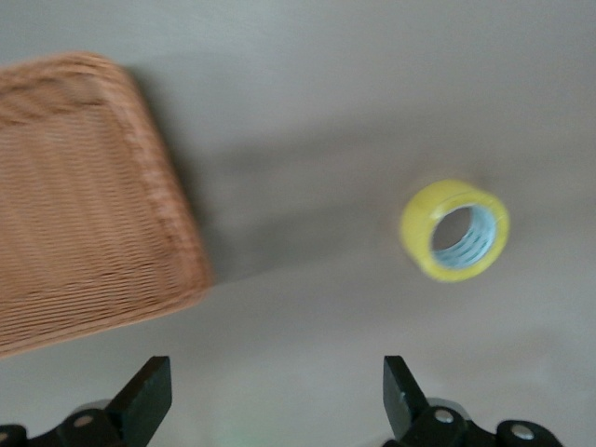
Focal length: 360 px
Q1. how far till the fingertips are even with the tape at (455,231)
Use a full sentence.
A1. Along where the gripper points, the separation between its tips and the tape at (455,231) is 28.3 cm.

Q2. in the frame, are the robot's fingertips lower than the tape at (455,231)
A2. Yes.

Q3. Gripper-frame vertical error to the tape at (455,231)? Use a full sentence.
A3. The gripper's vertical error to the tape at (455,231), expressed in its own frame, is 3.3 cm up.

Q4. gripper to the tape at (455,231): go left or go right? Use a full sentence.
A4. From the hand's current position, the tape at (455,231) is to the right.

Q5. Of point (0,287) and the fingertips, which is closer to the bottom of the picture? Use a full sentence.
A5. The fingertips are closer to the bottom edge than point (0,287).

